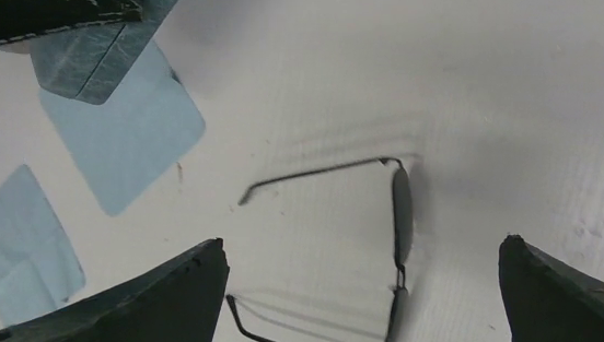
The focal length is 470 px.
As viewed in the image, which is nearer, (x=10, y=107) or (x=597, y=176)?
(x=597, y=176)

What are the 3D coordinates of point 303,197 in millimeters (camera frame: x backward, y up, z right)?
(-356, -20, 2)

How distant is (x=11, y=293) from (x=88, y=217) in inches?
5.34

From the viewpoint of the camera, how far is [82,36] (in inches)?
10.06

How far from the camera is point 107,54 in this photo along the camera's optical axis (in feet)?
0.867

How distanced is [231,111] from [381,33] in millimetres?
131

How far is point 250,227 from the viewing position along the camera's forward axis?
378 millimetres

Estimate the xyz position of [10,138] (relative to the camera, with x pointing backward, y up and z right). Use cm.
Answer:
(-48.9, 3.0, -27.4)

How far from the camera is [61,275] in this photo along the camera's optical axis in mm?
473

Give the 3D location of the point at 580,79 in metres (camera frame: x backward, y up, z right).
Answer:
(-0.269, 0.056, 0.169)

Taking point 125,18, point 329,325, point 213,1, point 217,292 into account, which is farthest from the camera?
point 213,1

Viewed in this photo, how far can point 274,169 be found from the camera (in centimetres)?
36.6

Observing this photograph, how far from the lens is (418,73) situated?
0.313m

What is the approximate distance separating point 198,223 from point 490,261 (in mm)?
232

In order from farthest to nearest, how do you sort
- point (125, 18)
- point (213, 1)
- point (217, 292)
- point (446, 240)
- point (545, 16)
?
point (213, 1)
point (446, 240)
point (545, 16)
point (125, 18)
point (217, 292)

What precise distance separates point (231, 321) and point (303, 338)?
66 mm

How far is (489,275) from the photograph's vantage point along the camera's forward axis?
29.9 centimetres

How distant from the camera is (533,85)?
28.1 centimetres

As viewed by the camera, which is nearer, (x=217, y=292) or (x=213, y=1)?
(x=217, y=292)

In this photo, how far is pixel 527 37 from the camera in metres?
0.281

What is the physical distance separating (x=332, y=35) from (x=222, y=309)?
23.4 centimetres

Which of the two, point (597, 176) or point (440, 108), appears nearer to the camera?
point (597, 176)

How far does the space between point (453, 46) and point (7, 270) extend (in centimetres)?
47.6
